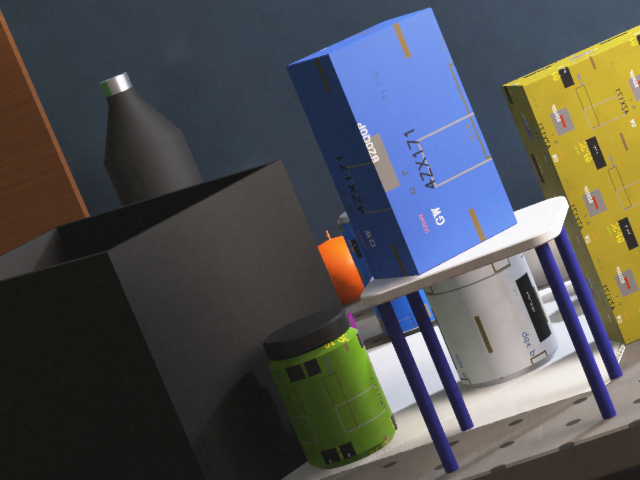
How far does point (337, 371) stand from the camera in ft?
5.46

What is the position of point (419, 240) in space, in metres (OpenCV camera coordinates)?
(0.068, 0.000, 1.518)

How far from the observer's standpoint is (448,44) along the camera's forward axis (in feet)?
7.61

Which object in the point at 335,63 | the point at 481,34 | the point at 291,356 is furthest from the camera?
the point at 481,34

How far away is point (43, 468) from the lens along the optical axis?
1.79 metres

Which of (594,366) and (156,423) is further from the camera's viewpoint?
(156,423)

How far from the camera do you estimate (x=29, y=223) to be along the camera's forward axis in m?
2.81

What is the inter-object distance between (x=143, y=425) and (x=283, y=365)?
4.63 inches

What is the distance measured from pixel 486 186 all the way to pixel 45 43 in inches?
38.30

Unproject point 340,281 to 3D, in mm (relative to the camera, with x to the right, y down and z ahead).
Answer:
(21, 43, 2294)

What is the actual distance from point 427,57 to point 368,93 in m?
0.05

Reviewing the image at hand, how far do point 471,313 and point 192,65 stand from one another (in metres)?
0.75

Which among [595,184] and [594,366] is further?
[595,184]

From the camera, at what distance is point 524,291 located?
67.92 inches

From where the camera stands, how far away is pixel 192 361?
1.68m

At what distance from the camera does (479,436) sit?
1608mm

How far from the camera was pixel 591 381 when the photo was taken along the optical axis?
151.1cm
